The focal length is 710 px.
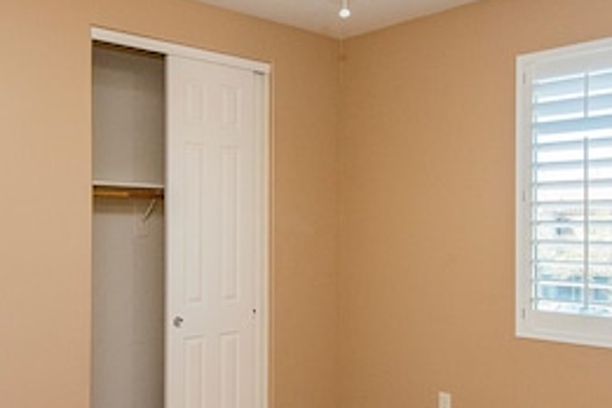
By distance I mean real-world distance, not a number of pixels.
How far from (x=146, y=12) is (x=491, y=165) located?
2.14 m

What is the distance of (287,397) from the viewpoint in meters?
4.68

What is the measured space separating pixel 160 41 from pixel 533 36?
2.09 m

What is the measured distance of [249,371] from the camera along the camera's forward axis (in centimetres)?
454

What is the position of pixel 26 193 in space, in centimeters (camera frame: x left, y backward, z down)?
(137, -352, -5)

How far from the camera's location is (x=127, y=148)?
4.57m

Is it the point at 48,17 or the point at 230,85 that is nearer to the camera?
the point at 48,17

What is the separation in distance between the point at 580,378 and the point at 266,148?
231cm

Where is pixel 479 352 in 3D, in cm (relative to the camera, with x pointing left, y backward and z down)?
(-102, -417, 88)

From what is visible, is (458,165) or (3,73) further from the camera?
(458,165)

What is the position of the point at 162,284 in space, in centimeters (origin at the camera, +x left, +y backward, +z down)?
(94, -470, 53)

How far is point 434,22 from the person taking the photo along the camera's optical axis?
445 centimetres

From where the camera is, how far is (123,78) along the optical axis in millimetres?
4575

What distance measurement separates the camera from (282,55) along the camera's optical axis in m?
4.71

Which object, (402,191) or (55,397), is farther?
(402,191)

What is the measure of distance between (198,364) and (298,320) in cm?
79

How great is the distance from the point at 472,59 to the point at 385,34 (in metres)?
0.76

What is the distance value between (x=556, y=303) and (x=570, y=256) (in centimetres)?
27

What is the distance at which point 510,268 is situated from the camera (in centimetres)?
402

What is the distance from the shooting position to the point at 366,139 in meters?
4.89

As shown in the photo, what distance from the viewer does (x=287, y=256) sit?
15.5 feet
